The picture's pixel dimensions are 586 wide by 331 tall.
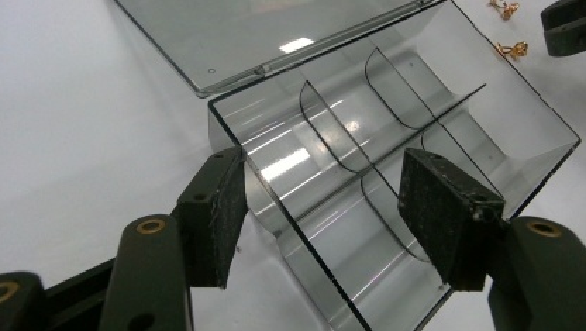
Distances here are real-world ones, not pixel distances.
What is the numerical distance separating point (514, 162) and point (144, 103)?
250 mm

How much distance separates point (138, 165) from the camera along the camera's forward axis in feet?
0.51

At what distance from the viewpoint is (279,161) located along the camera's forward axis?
175 mm

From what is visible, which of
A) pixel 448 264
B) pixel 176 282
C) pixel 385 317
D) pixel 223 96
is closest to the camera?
pixel 176 282

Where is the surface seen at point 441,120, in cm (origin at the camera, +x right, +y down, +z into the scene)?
(10.7, -3.3, 22.0)

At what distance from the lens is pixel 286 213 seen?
11.8cm

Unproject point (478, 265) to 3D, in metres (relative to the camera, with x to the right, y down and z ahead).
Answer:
(0.044, 0.024, 0.072)

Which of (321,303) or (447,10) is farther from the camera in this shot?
(447,10)

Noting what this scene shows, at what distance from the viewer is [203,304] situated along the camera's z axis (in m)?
0.14

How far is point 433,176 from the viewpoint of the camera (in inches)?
3.21

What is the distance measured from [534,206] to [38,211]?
0.974 feet

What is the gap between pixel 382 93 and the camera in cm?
21.5

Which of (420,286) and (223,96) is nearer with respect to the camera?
(223,96)

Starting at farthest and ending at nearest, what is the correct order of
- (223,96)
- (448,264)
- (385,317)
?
1. (385,317)
2. (223,96)
3. (448,264)

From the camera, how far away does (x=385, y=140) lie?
20.0 centimetres

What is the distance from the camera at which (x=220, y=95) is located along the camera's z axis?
13.1cm

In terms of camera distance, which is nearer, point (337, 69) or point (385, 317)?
point (385, 317)

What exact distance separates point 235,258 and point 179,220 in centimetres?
8.5

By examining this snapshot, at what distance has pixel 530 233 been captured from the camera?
0.06 meters

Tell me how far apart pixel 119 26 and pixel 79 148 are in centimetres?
8.3

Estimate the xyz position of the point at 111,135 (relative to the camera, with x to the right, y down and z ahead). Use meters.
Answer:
(-0.094, -0.015, 0.158)

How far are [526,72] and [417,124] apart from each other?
146 millimetres

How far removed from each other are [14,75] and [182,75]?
3.78 inches
